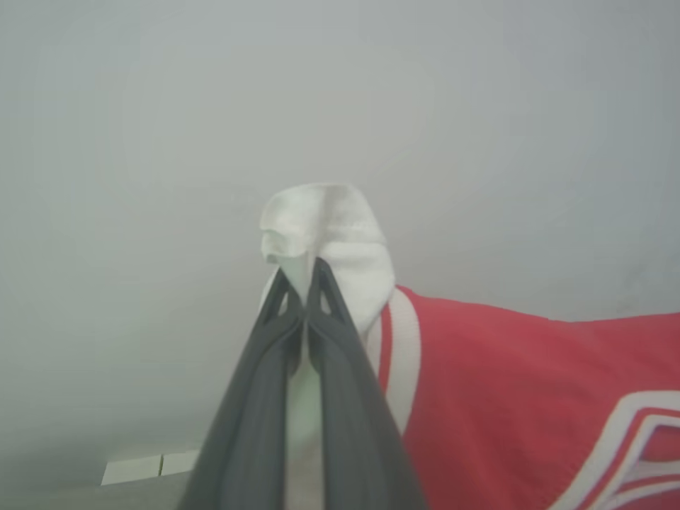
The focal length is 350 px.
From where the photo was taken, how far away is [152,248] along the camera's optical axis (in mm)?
427

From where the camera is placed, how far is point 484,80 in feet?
1.364

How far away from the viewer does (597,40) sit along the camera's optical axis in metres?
0.440

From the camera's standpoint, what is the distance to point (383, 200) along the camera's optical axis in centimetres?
46.3

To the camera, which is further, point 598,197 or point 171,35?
point 598,197

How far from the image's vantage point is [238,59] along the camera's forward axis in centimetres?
35.2

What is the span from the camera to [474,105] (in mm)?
428

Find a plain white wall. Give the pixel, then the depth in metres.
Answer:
[81, 141], 0.353 metres

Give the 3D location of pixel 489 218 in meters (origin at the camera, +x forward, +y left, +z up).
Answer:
(0.513, -0.216, 0.053)

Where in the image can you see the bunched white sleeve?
(329,227)

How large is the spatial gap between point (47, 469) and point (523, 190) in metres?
0.829

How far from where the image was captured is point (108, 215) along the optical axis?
396 millimetres

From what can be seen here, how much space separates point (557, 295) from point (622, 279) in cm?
13.4

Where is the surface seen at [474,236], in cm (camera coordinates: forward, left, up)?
(52.3, -19.7, 2.7)

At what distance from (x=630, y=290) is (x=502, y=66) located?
0.509 metres

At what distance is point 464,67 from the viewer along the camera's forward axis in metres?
0.403

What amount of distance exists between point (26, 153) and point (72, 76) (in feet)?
0.336

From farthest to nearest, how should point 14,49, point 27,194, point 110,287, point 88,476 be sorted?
1. point 88,476
2. point 110,287
3. point 27,194
4. point 14,49

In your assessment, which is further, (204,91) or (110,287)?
(110,287)
